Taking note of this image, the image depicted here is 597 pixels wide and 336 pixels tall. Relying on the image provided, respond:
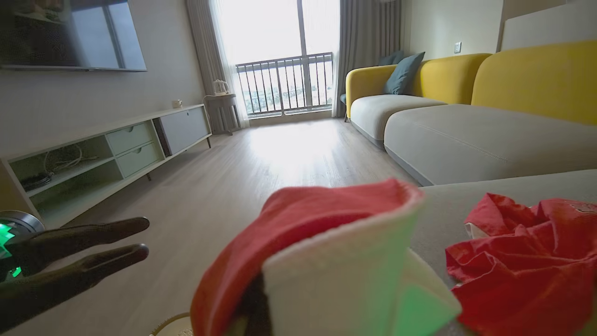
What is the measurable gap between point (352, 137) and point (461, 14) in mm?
1316

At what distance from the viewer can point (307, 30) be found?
3.26 meters

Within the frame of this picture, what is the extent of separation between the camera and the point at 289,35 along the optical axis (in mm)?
3296

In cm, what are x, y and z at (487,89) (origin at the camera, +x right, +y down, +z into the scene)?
(111.4, -44.9, 131.0)

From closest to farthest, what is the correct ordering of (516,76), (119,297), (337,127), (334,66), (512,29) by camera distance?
(119,297) < (516,76) < (512,29) < (337,127) < (334,66)

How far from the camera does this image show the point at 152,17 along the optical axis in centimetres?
230.9

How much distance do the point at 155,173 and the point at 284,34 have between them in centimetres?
259.9

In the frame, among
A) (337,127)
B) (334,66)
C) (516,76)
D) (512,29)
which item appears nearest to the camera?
(516,76)

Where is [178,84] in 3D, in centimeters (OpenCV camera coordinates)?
(-138.6, -95.2, 263.0)

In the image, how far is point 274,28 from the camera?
3.28 m

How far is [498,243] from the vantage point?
0.25 m

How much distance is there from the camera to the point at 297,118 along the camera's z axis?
3.43 m

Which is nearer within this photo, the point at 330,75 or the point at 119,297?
the point at 119,297

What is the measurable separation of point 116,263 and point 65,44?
1.93m

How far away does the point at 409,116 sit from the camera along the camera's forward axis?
1.29 metres

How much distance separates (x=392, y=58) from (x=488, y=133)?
7.709 ft

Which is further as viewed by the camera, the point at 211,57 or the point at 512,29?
the point at 211,57

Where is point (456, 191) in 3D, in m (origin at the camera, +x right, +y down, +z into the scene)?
(0.329, 0.053, 0.467)

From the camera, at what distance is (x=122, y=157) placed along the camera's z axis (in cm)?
136.0

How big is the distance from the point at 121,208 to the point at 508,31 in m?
2.72

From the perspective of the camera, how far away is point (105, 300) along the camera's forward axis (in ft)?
2.50

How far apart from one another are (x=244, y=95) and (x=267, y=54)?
2.301 ft
